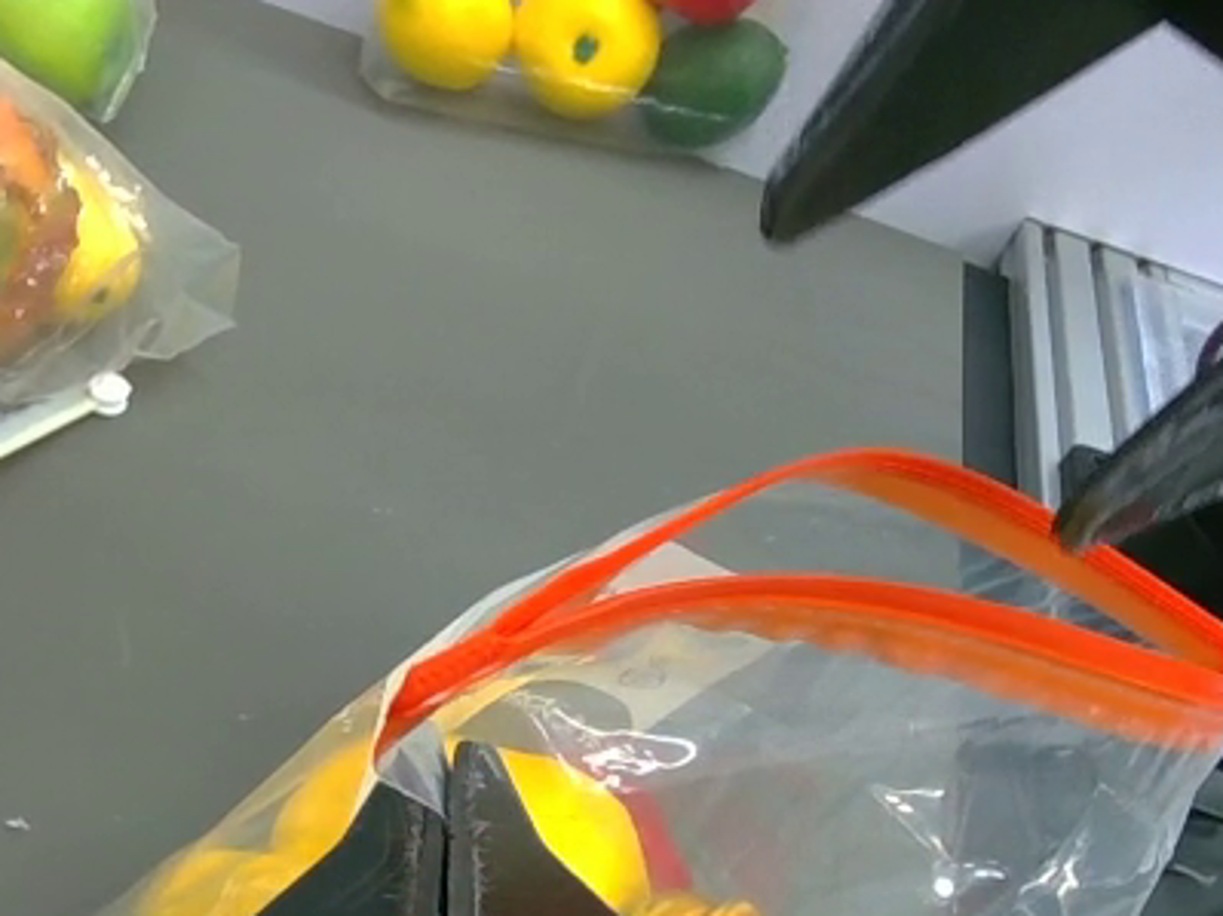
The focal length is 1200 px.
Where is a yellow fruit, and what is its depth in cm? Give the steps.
Location: (445, 4)
Edge pixels: (378, 16), (510, 16)
Span in pixels = 510 − 378 = 132 px
Actual span ≈ 6.9 cm
Distance = focal length × actual span ÷ span in pixels = 1200 × 6.9 ÷ 132 = 62.7 cm
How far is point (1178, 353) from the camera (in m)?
0.661
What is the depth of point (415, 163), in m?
0.619
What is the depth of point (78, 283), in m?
0.402
